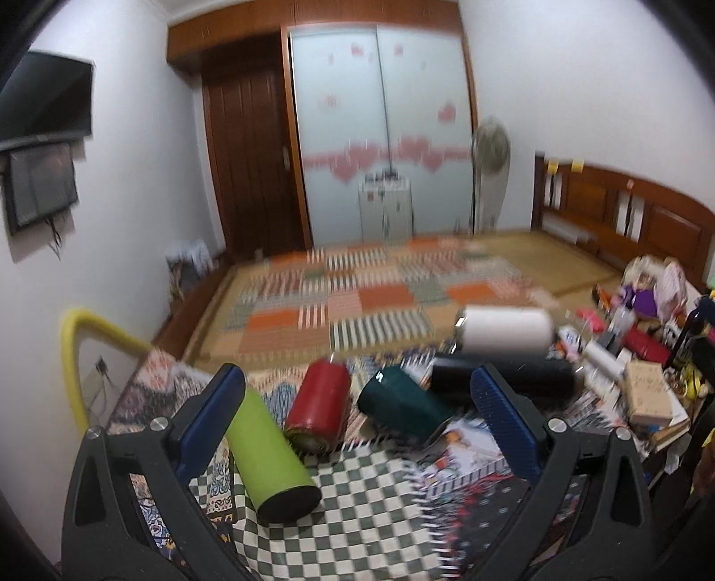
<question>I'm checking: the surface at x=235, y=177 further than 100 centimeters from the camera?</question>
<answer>Yes</answer>
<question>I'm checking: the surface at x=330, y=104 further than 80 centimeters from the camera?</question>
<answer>Yes</answer>
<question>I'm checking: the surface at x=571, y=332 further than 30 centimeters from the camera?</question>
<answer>Yes</answer>
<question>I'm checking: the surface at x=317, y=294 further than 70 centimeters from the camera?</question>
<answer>Yes</answer>
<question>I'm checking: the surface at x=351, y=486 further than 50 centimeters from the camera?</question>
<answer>No</answer>
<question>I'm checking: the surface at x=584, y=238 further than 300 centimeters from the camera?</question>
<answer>No</answer>
